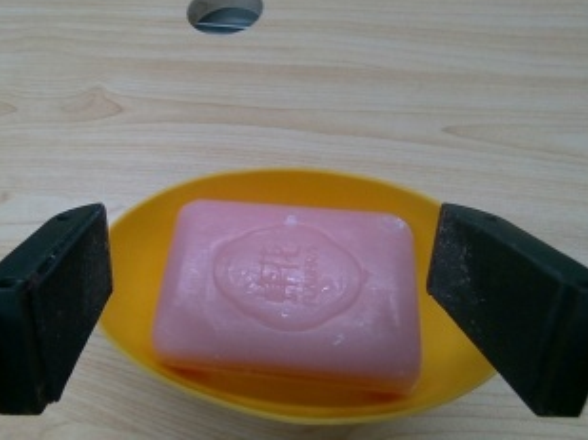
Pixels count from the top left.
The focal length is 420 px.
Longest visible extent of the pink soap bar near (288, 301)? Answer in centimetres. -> about 7.5 centimetres
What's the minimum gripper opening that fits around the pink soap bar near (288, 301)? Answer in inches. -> about 2.0 inches
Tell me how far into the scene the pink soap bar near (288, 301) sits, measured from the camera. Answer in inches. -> about 4.7 inches
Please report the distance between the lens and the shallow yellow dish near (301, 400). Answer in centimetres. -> about 11.5 centimetres
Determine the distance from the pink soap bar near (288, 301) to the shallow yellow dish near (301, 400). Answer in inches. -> about 1.1 inches
